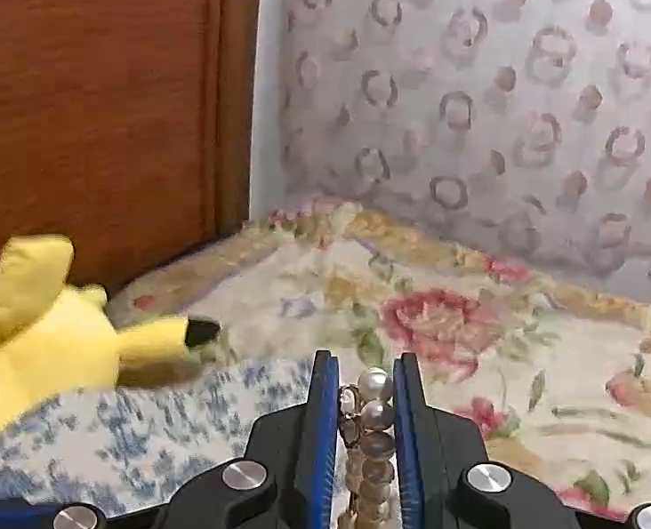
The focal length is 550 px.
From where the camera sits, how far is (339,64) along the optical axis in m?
2.116

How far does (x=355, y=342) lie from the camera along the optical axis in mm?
1065

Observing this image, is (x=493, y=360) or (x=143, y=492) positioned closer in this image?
(x=143, y=492)

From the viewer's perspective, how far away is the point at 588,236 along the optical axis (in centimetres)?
190.7

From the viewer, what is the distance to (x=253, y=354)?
3.225ft

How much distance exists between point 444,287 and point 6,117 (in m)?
1.012

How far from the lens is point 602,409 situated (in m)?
0.904

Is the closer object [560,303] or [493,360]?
[493,360]

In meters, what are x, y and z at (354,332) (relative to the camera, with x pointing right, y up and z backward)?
(0.057, -0.137, -1.093)

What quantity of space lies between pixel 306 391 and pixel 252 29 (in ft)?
5.438

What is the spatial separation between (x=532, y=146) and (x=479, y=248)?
468mm

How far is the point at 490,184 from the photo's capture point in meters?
2.017

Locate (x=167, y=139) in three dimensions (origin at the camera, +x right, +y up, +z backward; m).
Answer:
(-0.370, 0.287, -1.217)

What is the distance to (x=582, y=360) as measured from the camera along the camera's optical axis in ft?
3.424

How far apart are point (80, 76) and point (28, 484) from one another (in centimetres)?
80.1

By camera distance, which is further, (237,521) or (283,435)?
(283,435)

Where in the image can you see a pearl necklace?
(365, 516)

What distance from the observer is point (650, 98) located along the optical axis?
5.292 ft
